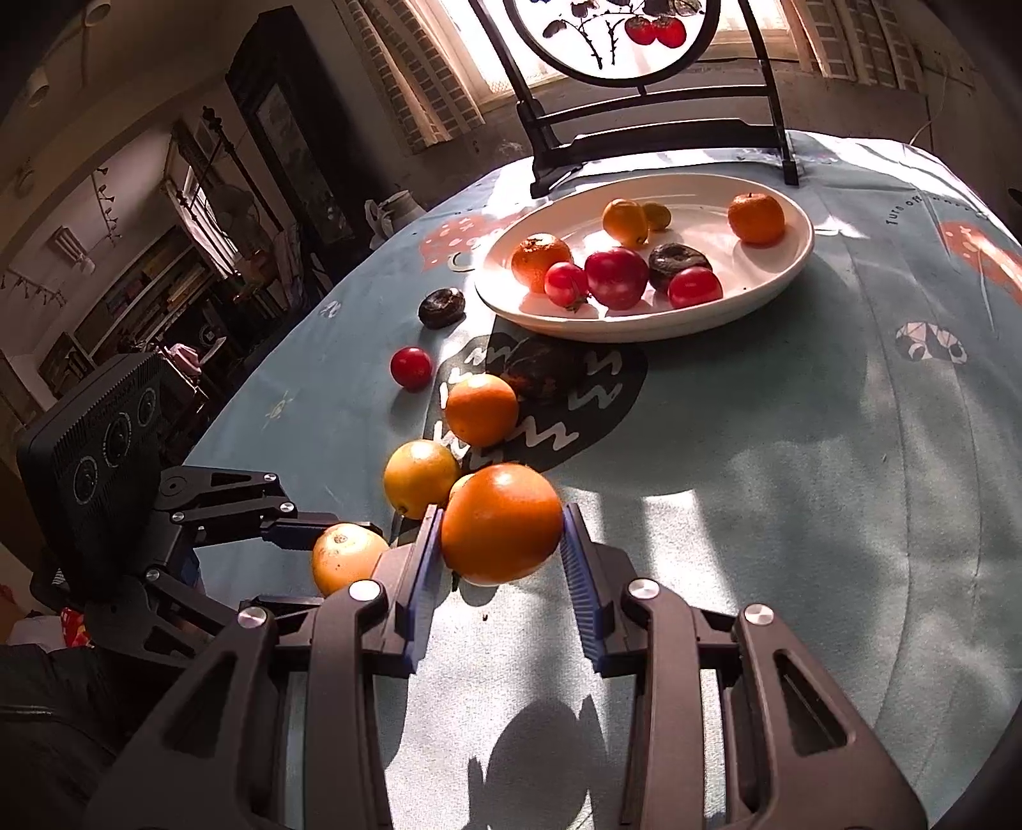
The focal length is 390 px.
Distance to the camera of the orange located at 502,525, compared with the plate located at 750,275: closer.
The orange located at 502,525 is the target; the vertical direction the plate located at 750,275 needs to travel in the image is down.
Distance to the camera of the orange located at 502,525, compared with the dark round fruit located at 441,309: closer.
